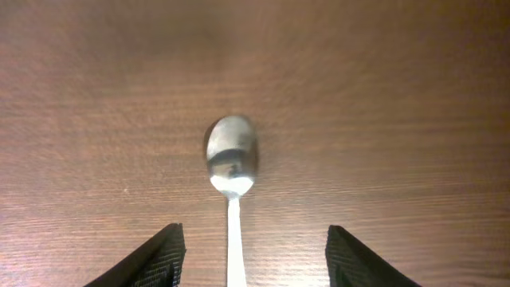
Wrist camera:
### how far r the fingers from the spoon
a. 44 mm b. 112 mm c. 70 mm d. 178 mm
b

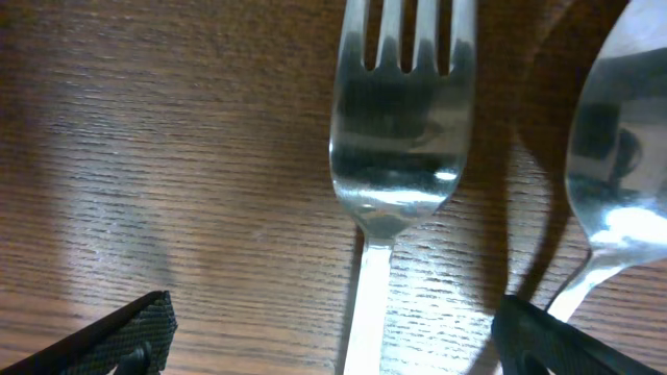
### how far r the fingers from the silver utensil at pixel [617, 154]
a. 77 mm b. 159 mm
a

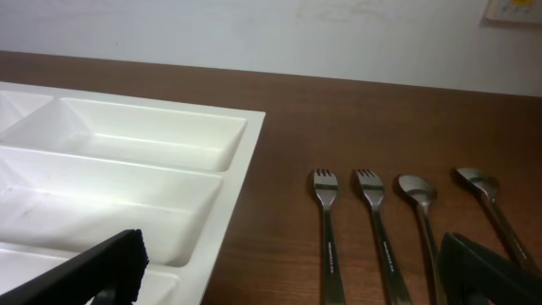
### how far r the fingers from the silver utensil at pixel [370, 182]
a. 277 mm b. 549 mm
a

